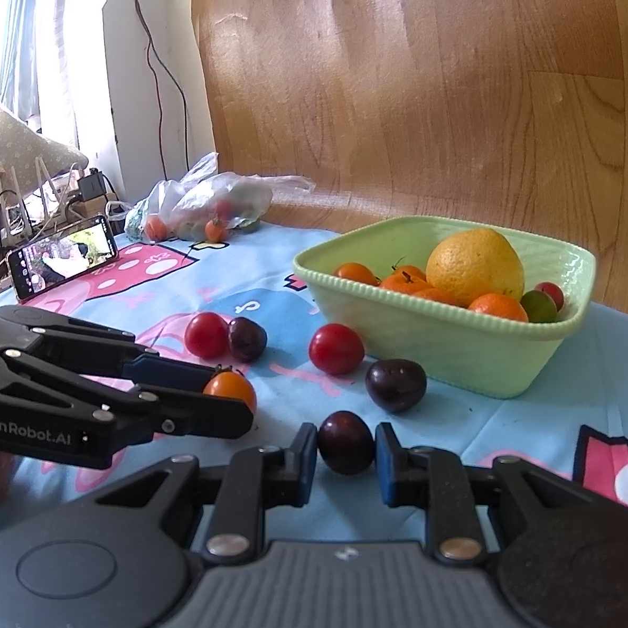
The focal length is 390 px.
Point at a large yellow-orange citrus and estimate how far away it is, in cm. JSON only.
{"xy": [475, 263], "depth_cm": 21.6}
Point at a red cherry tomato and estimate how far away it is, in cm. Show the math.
Location: (337, 351)
Endpoints: (313, 336), (359, 363)
Size in pixels = √((359 − 313)² + (363 − 336)²) = 53 px
Actual size ≈ 2.9 cm
Depth = focal length × actual size / size in pixels = 390 × 2.9 / 53 = 21.3 cm
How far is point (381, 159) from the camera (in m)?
0.427
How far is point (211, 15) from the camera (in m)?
0.466
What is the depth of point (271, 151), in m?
0.556
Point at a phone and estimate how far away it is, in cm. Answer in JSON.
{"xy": [46, 263], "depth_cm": 40.3}
